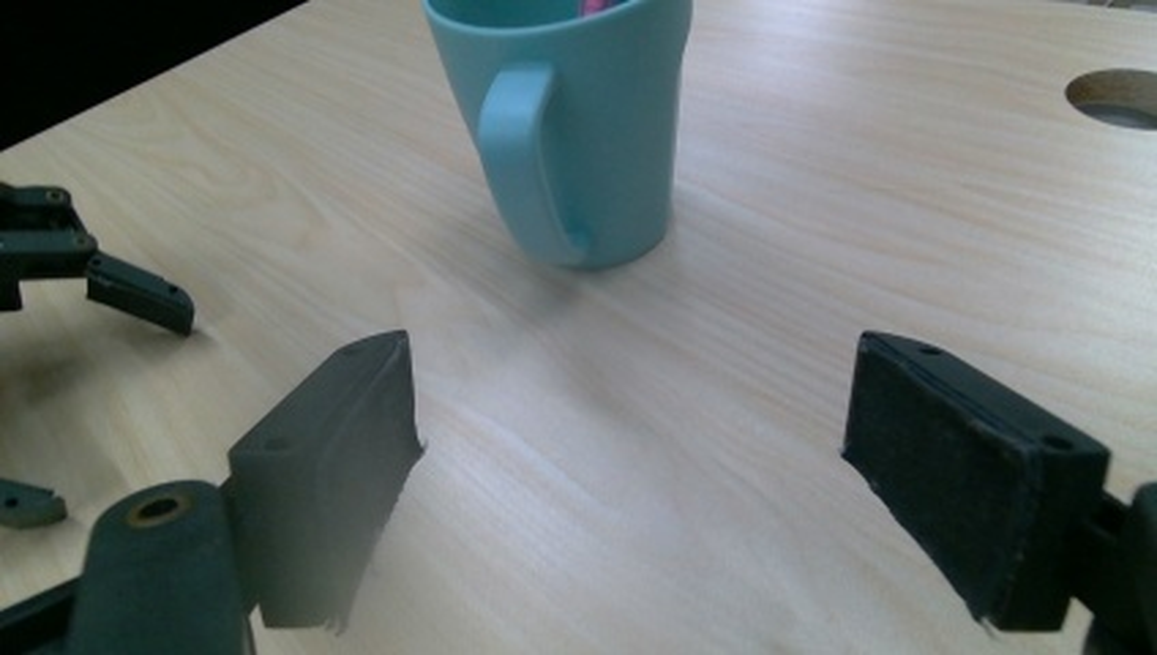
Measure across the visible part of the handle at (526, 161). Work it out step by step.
Actual size ≈ 6.0 cm
Opposite edges: (508, 67), (546, 259)
Size in pixels = √((546 − 508)² + (259 − 67)²) = 196 px
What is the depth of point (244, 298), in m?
0.263
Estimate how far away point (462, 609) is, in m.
0.162
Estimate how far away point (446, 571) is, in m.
0.169
